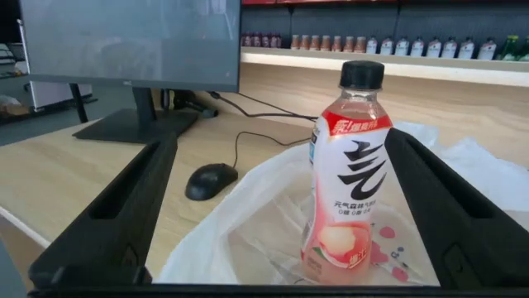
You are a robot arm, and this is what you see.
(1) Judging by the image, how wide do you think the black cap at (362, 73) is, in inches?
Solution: 0.7 inches
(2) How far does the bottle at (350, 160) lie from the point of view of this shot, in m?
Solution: 0.187 metres
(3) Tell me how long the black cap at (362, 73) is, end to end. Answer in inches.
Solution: 1.0 inches
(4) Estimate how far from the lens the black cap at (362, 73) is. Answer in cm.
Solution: 17.4 centimetres
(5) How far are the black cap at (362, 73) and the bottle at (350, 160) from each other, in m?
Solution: 0.058 metres
